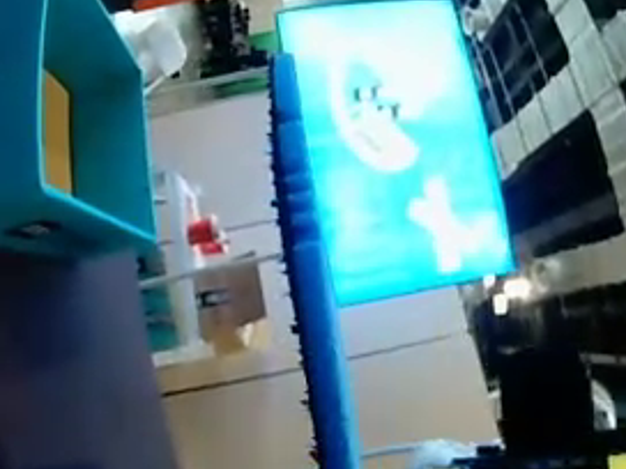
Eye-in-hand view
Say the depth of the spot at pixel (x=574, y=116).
Approximately 16.9 feet.
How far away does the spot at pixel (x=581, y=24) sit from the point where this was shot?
Approximately 15.2 feet.
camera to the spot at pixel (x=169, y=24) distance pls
Approximately 6.7 feet.
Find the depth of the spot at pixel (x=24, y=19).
Approximately 1.2 feet.
